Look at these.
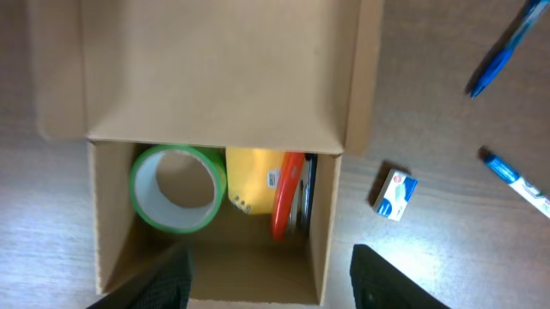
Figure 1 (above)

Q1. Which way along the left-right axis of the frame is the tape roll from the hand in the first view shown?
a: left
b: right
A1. a

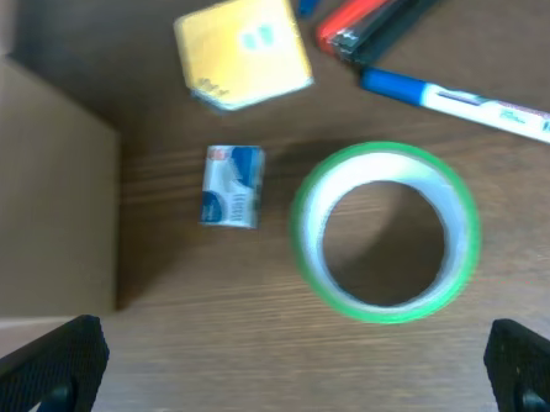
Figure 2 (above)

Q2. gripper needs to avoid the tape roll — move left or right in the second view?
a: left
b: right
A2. a

